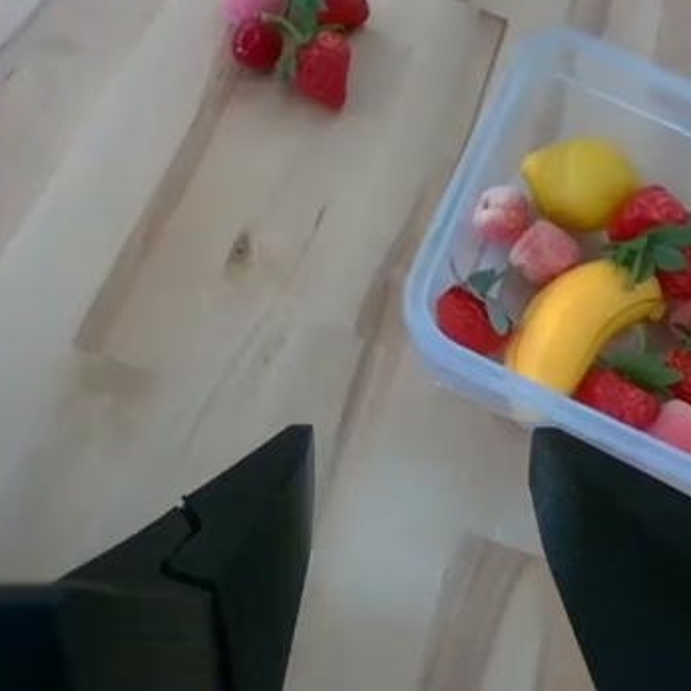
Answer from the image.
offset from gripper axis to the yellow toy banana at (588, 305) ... 8.3 cm right and 2.3 cm down
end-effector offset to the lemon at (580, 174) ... 8.6 cm right, 2.7 cm up and 20.2 cm forward
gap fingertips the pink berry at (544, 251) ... 20.0 cm
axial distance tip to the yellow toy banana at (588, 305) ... 16.3 cm
